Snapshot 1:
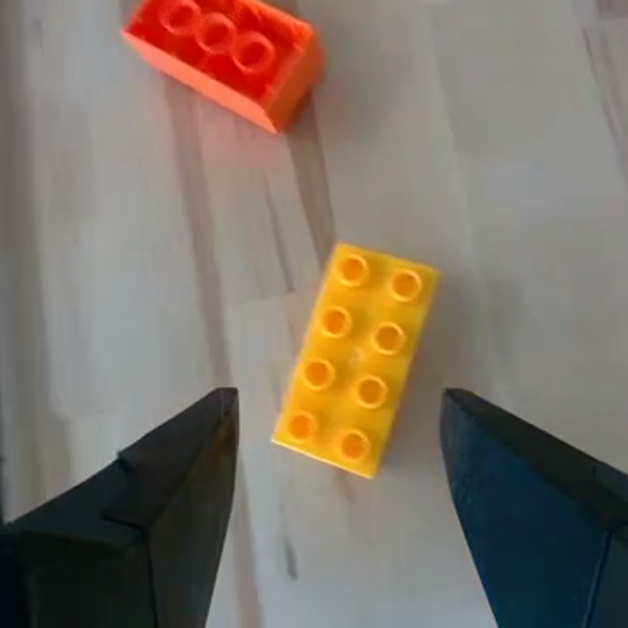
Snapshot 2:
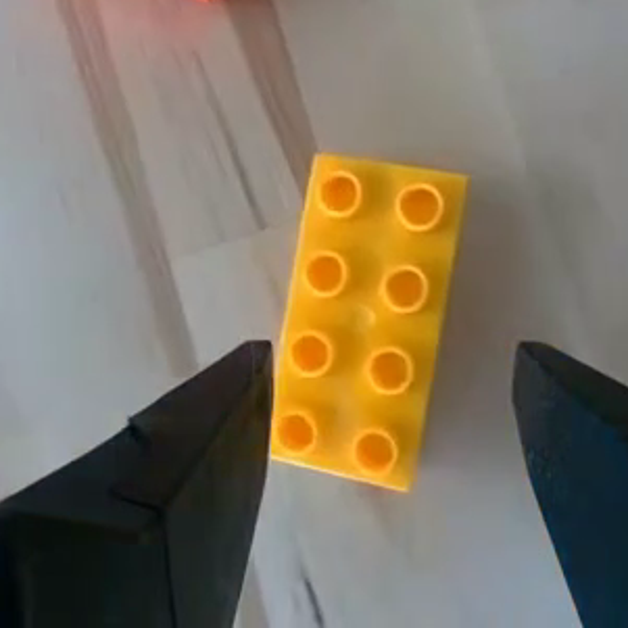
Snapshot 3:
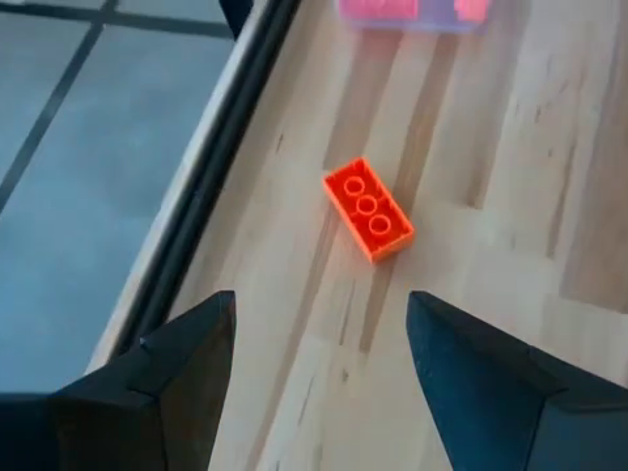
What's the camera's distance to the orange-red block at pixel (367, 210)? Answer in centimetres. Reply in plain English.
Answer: 28.2 cm, roughly.
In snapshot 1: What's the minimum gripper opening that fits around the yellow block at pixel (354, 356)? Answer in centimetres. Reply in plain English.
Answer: I'd estimate 3.2 cm.
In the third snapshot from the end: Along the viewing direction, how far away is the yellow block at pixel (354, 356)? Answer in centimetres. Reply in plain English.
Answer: 16.7 cm.
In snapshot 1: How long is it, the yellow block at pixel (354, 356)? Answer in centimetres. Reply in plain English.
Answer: Estimated 6.4 cm.
